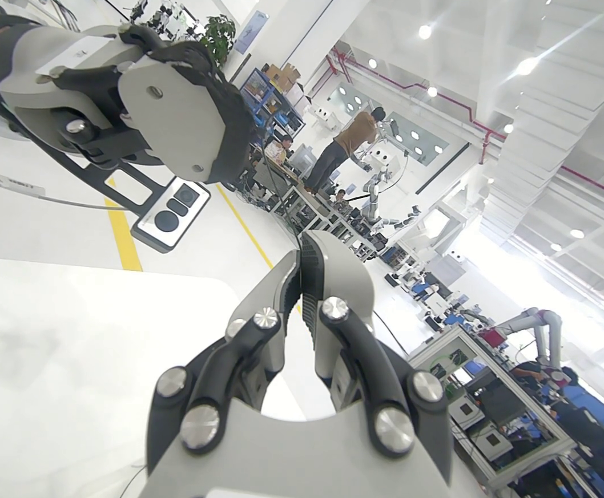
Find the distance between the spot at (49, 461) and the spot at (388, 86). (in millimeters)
7782 mm
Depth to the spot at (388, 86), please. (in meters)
6.316 m
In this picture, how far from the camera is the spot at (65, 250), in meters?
1.177 m
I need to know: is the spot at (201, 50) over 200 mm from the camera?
Nope
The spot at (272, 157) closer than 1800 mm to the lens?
Nope
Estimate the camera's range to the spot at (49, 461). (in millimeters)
243 mm
